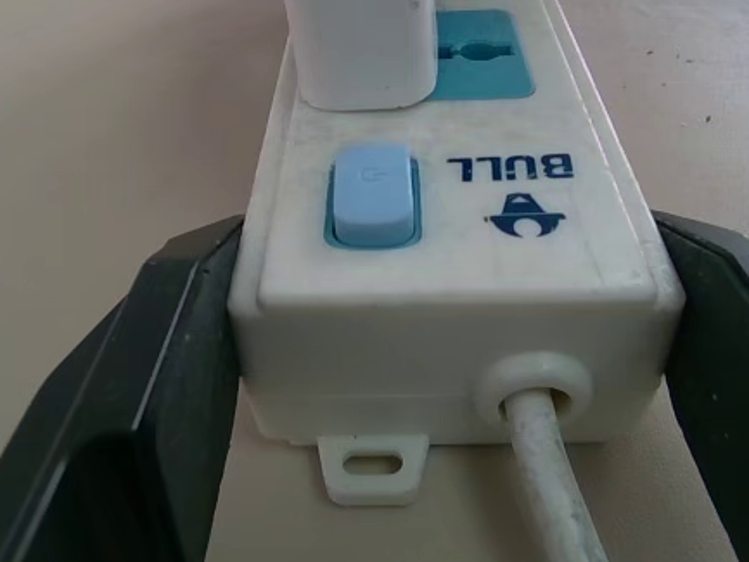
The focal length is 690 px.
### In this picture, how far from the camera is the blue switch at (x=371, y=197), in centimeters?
approximately 9.2 centimeters

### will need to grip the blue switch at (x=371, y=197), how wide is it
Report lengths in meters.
approximately 0.012 meters

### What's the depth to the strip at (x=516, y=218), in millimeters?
approximately 93 millimeters

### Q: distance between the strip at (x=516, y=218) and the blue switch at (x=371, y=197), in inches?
approximately 0.8 inches

